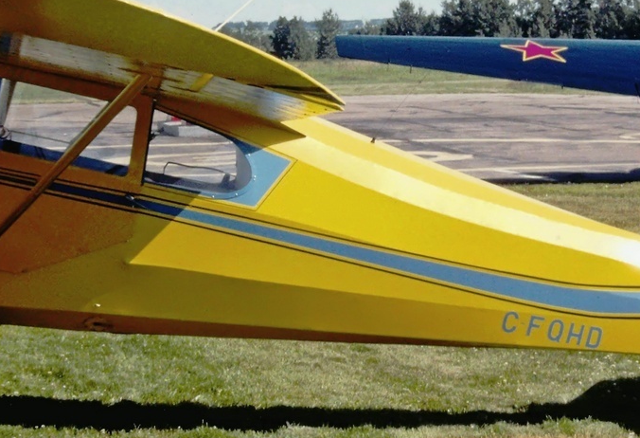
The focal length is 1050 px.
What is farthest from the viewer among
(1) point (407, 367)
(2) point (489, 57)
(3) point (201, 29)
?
(2) point (489, 57)

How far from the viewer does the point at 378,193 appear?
6.47 m

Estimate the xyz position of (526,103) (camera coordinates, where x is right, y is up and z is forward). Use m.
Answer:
(7.77, 4.32, 39.39)

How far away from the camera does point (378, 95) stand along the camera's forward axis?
4453 cm

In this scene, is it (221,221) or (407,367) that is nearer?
(221,221)

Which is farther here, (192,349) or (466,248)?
(192,349)

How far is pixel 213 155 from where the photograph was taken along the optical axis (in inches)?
240

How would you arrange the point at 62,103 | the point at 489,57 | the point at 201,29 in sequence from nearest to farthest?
1. the point at 201,29
2. the point at 62,103
3. the point at 489,57

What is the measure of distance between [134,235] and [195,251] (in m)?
0.37

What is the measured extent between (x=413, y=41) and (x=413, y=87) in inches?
1128

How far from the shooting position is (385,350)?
8929 millimetres

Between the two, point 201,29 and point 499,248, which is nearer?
point 201,29

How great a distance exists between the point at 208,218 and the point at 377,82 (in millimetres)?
49442

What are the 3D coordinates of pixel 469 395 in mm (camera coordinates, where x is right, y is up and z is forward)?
(1073, -1269, 7575)

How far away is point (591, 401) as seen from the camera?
291 inches

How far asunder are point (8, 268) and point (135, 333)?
86cm

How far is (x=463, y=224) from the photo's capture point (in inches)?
256

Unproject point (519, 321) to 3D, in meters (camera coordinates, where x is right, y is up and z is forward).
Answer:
(1.23, -0.64, 6.51)

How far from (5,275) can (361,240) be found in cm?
210

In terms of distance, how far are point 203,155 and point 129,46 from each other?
4.51 feet

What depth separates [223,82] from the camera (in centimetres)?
587

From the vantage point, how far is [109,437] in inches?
254

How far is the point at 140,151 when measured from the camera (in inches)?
245
